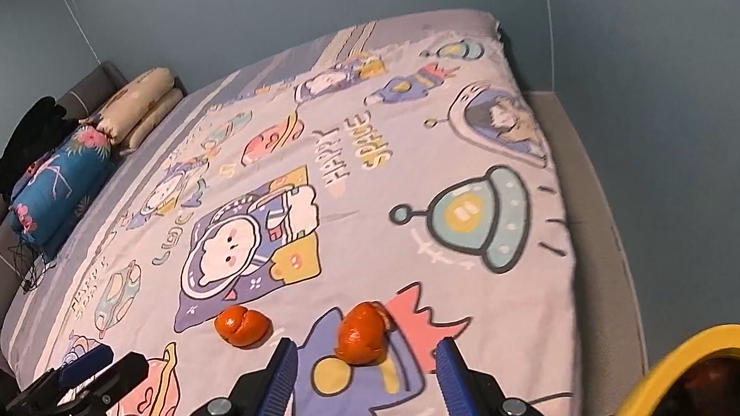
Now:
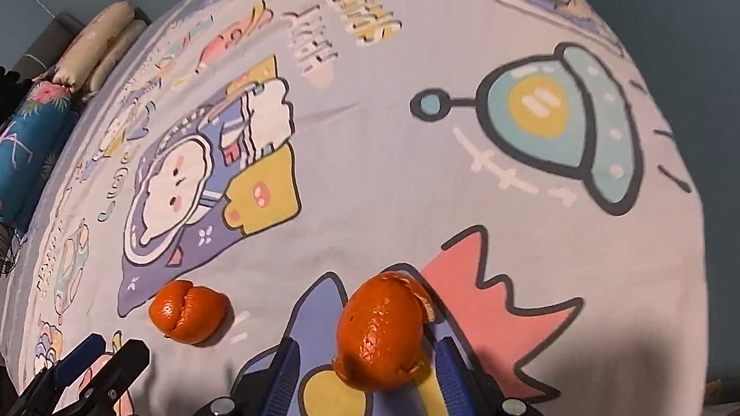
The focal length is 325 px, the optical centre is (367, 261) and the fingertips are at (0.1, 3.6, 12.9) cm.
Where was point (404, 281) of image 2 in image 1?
[374, 306]
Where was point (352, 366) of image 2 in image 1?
[344, 351]
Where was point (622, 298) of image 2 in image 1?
[497, 317]
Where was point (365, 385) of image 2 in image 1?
[350, 361]
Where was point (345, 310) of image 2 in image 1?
[342, 323]
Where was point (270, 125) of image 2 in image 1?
[303, 218]
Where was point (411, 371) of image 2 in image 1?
[374, 351]
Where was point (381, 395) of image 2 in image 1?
[359, 367]
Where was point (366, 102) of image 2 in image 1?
[363, 211]
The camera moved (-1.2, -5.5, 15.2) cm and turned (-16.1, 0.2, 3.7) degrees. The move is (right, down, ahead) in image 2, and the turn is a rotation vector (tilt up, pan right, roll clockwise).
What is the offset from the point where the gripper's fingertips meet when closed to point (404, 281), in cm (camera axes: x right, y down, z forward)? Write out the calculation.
Match in image 1: (374, 306)
Lens distortion: small
Without the rotation = (374, 306) rotated by (16.1, -0.2, -3.7) degrees = (373, 214)
Disparity in y = 214 - 281 = -67 px
Pixels from centre = 214 - 261 = -47 px
Depth = (focal length * move down - pixels from centre * move ahead) / disparity = (325 * (-5.5) - (-47) * 15.2) / (-67) = (-1787.5 - (-714.4)) / (-67) = -1073.1 / (-67) = 16.0 cm
Right of the camera = (x - centre x) * depth / focal length = (404 - 367) * 16.0 / 325 = 1.8 cm
Down from the camera = (y - centre y) * depth / focal length = (281 - 261) * 16.0 / 325 = 1.0 cm
Offset = (right, down, depth) - fingertips = (1.8, 1.0, 16.0) - (0.1, 3.6, 12.9) = (1.7, -2.6, 3.1) cm
Between the fingers? no
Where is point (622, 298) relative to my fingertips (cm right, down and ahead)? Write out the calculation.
Match in image 1: (497, 317)
Lens distortion: too large to triangulate
Depth ~ 12.9 cm
Right of the camera ~ 13.3 cm
Down from the camera ~ 1.9 cm
Offset = (right, down, depth) - fingertips = (13.3, 1.9, 12.9) - (0.1, 3.6, 12.9) = (13.2, -1.7, 0.0) cm
Between the fingers? no
